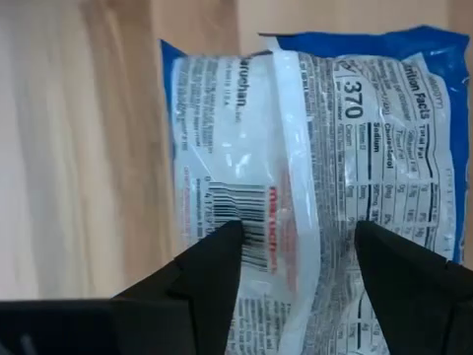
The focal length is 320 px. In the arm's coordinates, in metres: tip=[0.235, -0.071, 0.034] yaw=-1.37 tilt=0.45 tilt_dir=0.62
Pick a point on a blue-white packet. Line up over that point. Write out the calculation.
Blue-white packet: at (316, 168)
Spot straight below the gripper: (299, 236)
Gap right in the image ≈ 0.007 m
Gap up in the image ≈ 0.023 m
Image right, in the arm's axes = (cos(yaw), sin(yaw)) = (cos(-1.37), sin(-1.37)) = (0.199, -0.980)
Image up, in the arm's axes = (-sin(yaw), cos(yaw)) = (0.980, 0.199)
Move = gap right · image right + gap up · image up = 0.007 · (0.199, -0.980) + 0.023 · (0.980, 0.199) = (0.024, -0.002) m
Target = tip + move = (0.235, -0.071) + (0.024, -0.002) = (0.259, -0.073) m
Distance to move = √(0.024² + (-0.002)²) = 0.024 m
Lined up already (within 0.02 m)? 0.024 ≥ 0.02, so no
